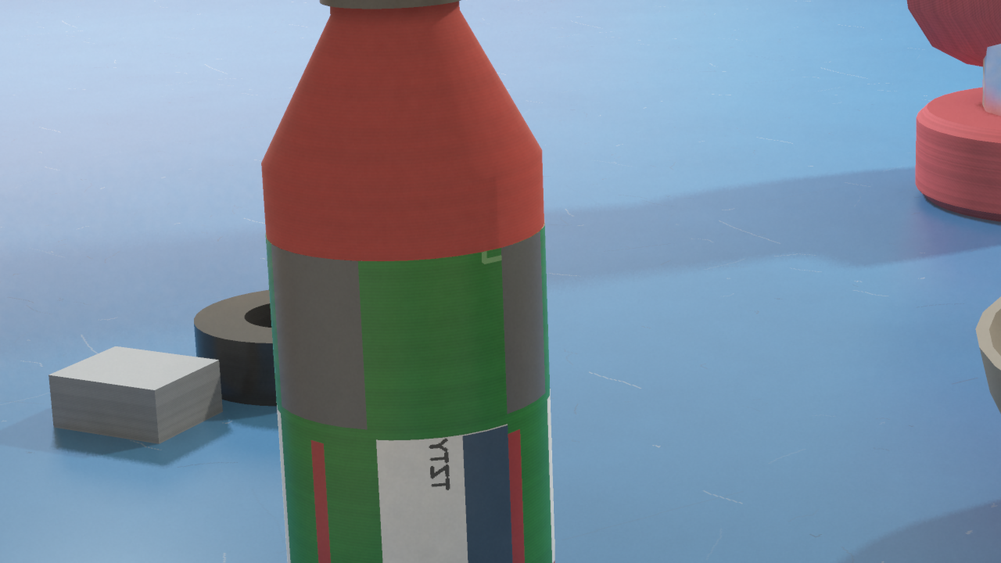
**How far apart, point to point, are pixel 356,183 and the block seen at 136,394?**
Looks like 0.194 m.

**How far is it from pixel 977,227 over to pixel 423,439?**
About 0.418 m.

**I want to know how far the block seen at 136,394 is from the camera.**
About 0.573 m from the camera.

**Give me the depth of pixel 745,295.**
Its depth is about 0.699 m.

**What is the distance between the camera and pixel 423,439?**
The camera is 0.412 m from pixel 423,439.

